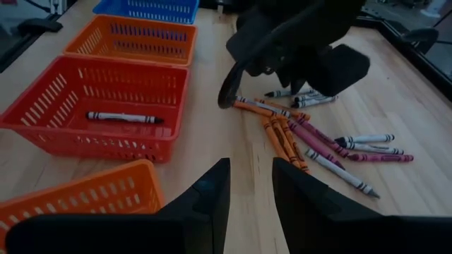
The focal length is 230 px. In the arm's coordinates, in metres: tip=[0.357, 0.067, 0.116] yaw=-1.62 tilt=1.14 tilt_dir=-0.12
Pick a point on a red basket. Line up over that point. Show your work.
Red basket: at (83, 85)
Where the gripper would land: (220, 250)
Error right in the image ≈ -0.178 m
Error up in the image ≈ 0.173 m
Image right, in the arm's axes = (cos(yaw), sin(yaw)) = (cos(-1.62), sin(-1.62)) = (-0.049, -0.999)
Image up, in the arm's axes = (-sin(yaw), cos(yaw)) = (0.999, -0.049)
Move = error right · image right + error up · image up = -0.178 · (-0.049, -0.999) + 0.173 · (0.999, -0.049) = (0.182, 0.169) m
New position = tip + move = (0.357, 0.067) + (0.182, 0.169) = (0.539, 0.236) m
Length of the move = √(0.182² + 0.169²) = 0.248 m
Lined up before the move (within 0.02 m)? 0.248 ≥ 0.02, so no
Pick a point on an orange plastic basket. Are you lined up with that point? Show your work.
Orange plastic basket: at (116, 37)
Where the gripper would land: (220, 250)
Error right in the image ≈ -0.173 m
Error up in the image ≈ 0.290 m
Image right, in the arm's axes = (cos(yaw), sin(yaw)) = (cos(-1.62), sin(-1.62)) = (-0.049, -0.999)
Image up, in the arm's axes = (-sin(yaw), cos(yaw)) = (0.999, -0.049)
Move = error right · image right + error up · image up = -0.173 · (-0.049, -0.999) + 0.290 · (0.999, -0.049) = (0.298, 0.159) m
New position = tip + move = (0.357, 0.067) + (0.298, 0.159) = (0.655, 0.226) m
Length of the move = √(0.298² + 0.159²) = 0.338 m
Lined up (within 0.02 m)? 0.338 ≥ 0.02, so no
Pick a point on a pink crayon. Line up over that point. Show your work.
Pink crayon: at (295, 128)
Where the gripper would land: (220, 250)
Error right in the image ≈ 0.097 m
Error up in the image ≈ 0.152 m
Image right, in the arm's axes = (cos(yaw), sin(yaw)) = (cos(-1.62), sin(-1.62)) = (-0.049, -0.999)
Image up, in the arm's axes = (-sin(yaw), cos(yaw)) = (0.999, -0.049)
Move = error right · image right + error up · image up = 0.097 · (-0.049, -0.999) + 0.152 · (0.999, -0.049) = (0.147, -0.104) m
New position = tip + move = (0.357, 0.067) + (0.147, -0.104) = (0.504, -0.037) m
Length of the move = √(0.147² + (-0.104)²) = 0.180 m
Lined up before the move (within 0.02 m)? 0.180 ≥ 0.02, so no
